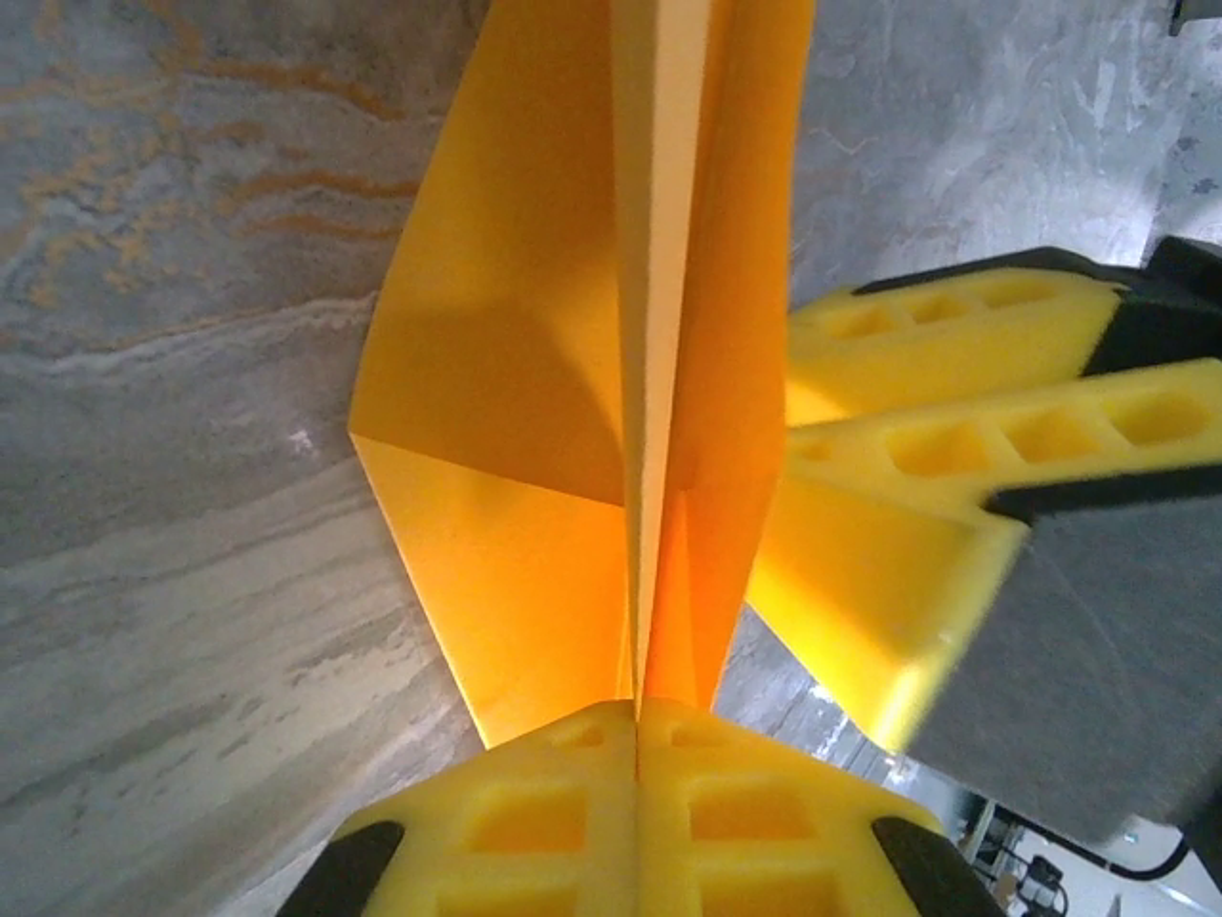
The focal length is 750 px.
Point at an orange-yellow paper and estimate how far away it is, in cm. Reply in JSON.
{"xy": [569, 411], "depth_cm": 8.6}
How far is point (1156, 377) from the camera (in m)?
0.086
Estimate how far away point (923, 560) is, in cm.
7.7
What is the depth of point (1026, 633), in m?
0.078
